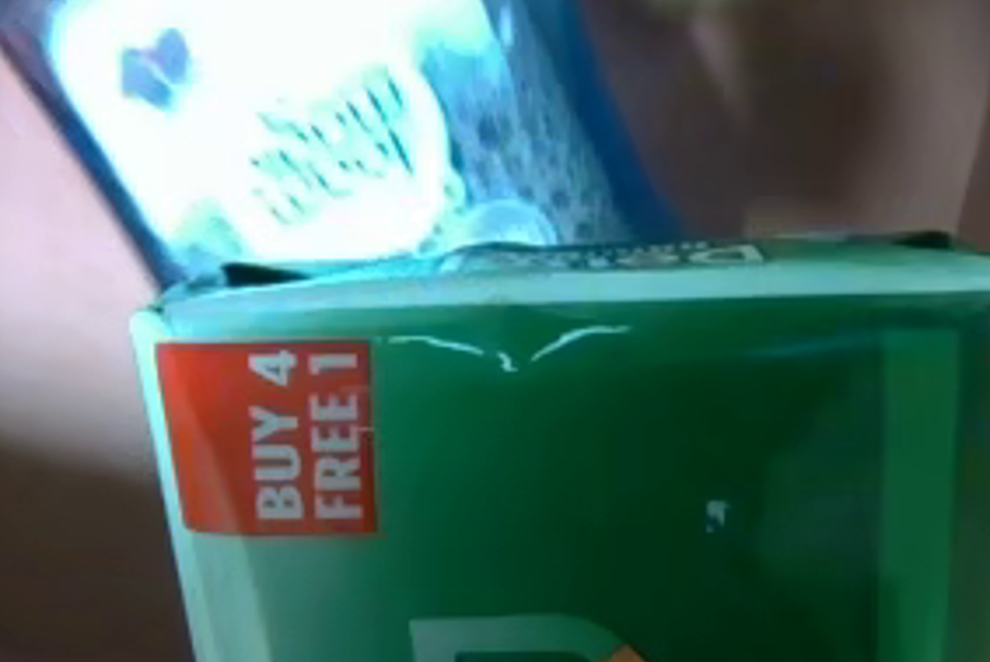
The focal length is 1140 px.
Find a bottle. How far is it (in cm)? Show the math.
Pixel: (281, 71)
Endpoints: (24, 83), (581, 32)
Apparent span = sqrt((581 - 24)**2 + (83 - 32)**2) = 559 px
True span ~ 7.5 cm
Distance = focal length * true span / apparent span = 1140 * 7.5 / 559 = 15.3 cm
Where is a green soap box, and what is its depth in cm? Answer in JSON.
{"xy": [596, 632], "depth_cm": 6.5}
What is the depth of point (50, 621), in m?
0.22
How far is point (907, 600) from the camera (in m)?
0.06
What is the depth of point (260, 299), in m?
0.06
